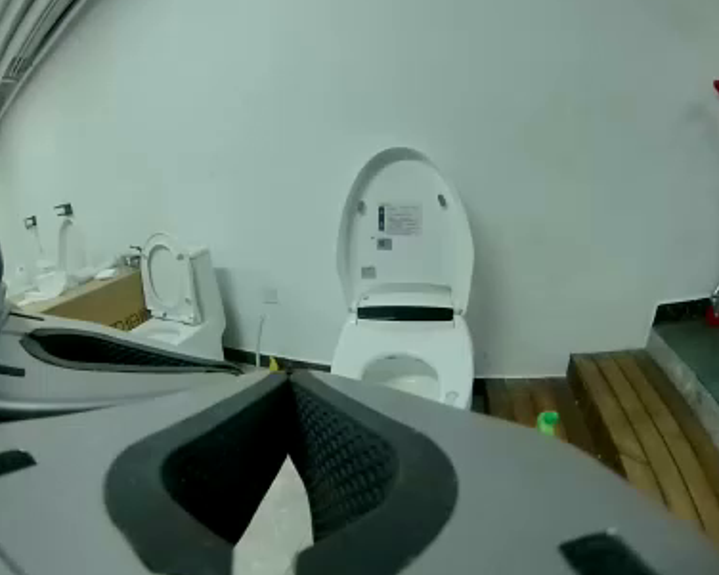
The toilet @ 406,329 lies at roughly 96.1 cm from the camera.
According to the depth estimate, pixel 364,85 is 90.0 cm from the camera.
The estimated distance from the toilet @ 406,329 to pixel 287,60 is 110.6 cm.
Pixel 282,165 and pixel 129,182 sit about 104.5 cm from each other.
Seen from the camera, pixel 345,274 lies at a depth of 100.6 cm.
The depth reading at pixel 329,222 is 112.6 cm.
